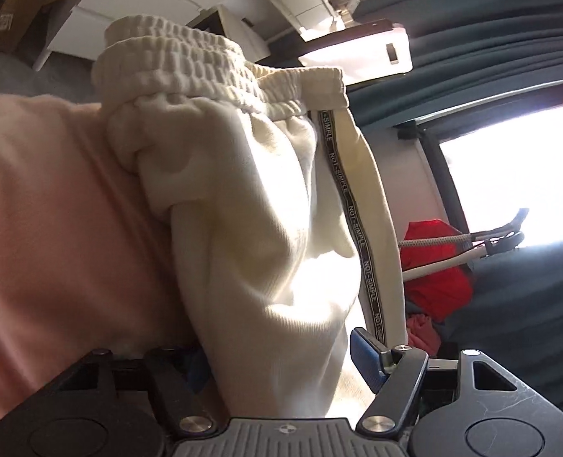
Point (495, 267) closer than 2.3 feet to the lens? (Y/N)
N

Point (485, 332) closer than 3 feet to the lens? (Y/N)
N

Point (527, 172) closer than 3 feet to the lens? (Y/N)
N

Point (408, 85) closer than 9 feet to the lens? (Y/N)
Y

